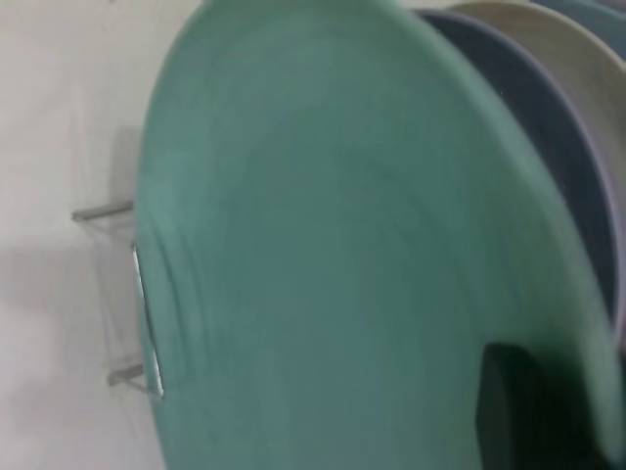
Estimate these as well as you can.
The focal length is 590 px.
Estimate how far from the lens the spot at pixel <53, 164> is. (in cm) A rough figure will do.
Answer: Roughly 30 centimeters
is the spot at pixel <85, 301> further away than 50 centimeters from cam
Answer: No
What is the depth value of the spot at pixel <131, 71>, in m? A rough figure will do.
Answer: Roughly 0.32 meters
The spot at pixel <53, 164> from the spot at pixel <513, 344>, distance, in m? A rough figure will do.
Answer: Roughly 0.25 meters
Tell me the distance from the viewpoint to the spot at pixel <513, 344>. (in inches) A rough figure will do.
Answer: Roughly 5 inches
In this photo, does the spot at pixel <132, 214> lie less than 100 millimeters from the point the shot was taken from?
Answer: No
